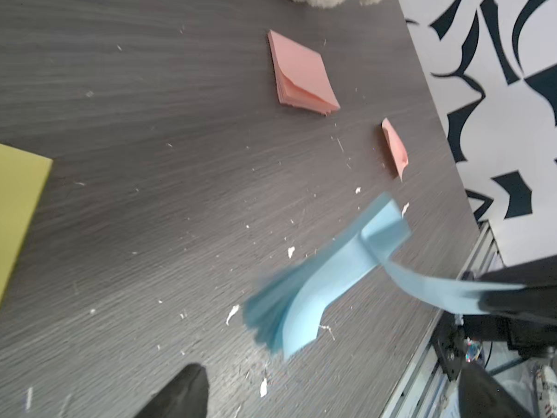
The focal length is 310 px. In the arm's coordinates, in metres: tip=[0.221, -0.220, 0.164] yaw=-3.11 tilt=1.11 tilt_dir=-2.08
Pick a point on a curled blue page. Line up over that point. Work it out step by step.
Curled blue page: at (371, 244)
Where the gripper would land: (154, 366)
Offset right in the image: about 0.018 m
Offset up in the image: about 0.043 m
Image right, in the arm's axes = (cos(yaw), sin(yaw)) = (cos(-3.11), sin(-3.11)) = (-1.000, -0.032)
Image up, in the arm's axes = (-sin(yaw), cos(yaw)) = (0.032, -1.000)
Move = offset right * image right + offset up * image up = 0.018 * (-1.000, -0.032) + 0.043 * (0.032, -1.000) = (-0.017, -0.044) m
Goal = tip + move = (0.221, -0.220) + (-0.017, -0.044) = (0.204, -0.264) m
Length of the move = sqrt((-0.017)^2 + (-0.044)^2) = 0.047 m
Lined up already (within 0.02 m)? 0.047 >= 0.02, so no
